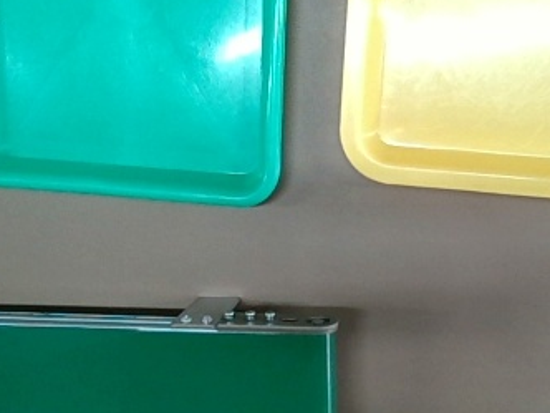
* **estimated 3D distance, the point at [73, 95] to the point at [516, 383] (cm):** 40.4
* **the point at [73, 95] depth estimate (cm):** 51.2
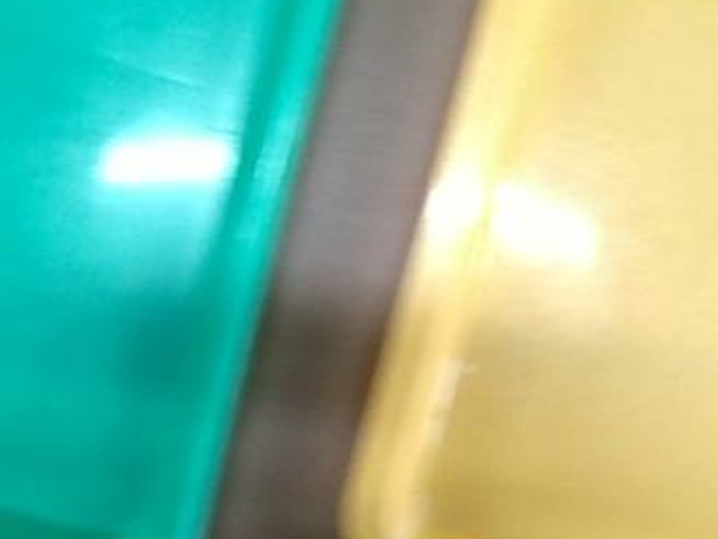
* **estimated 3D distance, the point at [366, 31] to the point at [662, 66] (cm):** 9.8
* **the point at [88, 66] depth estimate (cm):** 28.2
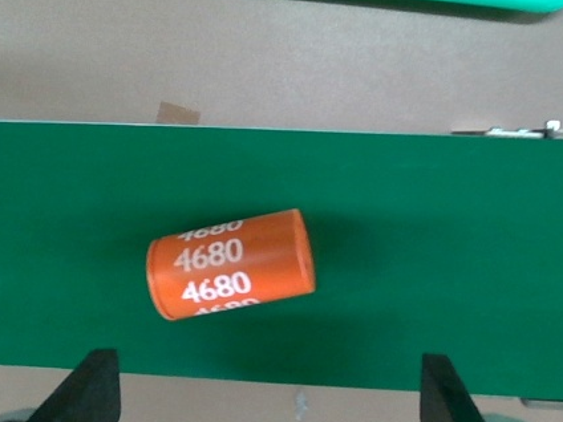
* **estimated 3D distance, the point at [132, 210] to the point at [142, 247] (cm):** 2.2
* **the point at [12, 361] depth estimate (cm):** 32.2
